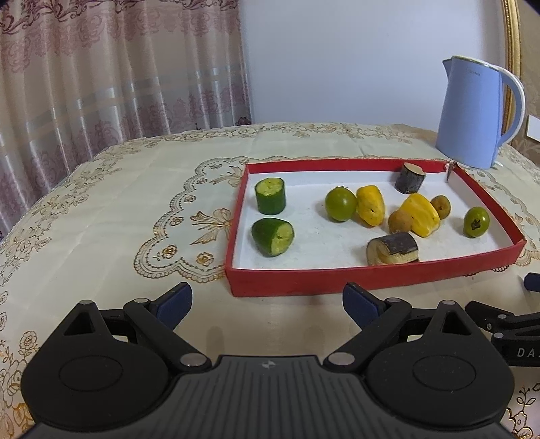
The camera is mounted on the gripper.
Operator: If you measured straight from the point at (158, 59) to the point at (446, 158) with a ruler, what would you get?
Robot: 99.3 cm
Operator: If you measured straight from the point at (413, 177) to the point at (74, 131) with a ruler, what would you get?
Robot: 94.1 cm
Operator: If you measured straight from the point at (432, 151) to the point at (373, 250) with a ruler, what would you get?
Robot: 40.2 cm
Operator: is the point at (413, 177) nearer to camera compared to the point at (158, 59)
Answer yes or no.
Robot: yes
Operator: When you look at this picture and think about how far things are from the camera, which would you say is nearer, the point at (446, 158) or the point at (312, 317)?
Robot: the point at (312, 317)
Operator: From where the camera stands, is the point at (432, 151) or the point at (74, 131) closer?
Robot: the point at (432, 151)
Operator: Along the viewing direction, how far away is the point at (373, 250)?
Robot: 19.5 cm
